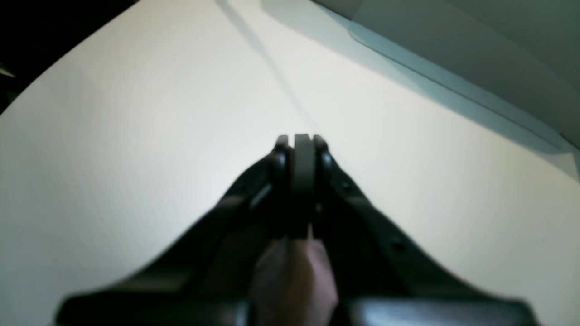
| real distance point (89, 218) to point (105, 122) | 0.091 meters. |
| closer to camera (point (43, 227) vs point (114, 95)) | Point (43, 227). |
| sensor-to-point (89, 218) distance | 0.197 meters. |
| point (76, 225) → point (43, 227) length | 0.021 meters. |
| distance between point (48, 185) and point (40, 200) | 0.013 meters. |
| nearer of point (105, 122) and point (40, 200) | Point (40, 200). |
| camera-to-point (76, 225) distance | 0.193 meters. |
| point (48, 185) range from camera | 0.197 meters. |
